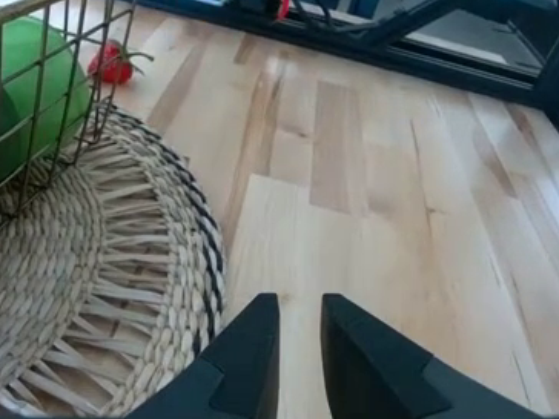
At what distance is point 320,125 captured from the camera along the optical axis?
439 mm

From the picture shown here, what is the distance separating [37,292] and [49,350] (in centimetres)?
3.4

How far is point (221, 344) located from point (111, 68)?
1.199ft

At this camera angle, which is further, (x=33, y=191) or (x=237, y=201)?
(x=237, y=201)

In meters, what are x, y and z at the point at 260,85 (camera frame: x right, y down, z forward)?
(-0.019, -0.117, 0.473)

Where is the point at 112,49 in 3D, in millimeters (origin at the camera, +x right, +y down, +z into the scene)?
(-134, -128, 397)

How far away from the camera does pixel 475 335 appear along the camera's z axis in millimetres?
282

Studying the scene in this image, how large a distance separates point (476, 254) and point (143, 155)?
233 millimetres

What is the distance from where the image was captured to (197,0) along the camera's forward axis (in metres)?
0.563

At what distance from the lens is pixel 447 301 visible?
0.981 feet

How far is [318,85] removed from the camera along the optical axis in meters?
0.506

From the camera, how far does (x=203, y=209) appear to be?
0.291 m

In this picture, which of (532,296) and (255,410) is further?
(532,296)

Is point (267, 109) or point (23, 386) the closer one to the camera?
point (23, 386)

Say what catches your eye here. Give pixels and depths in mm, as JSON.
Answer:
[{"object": "tray", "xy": [99, 298], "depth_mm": 232}]

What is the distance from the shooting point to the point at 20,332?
20.7cm

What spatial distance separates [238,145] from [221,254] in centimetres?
13.2

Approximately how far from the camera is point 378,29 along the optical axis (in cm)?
56.9
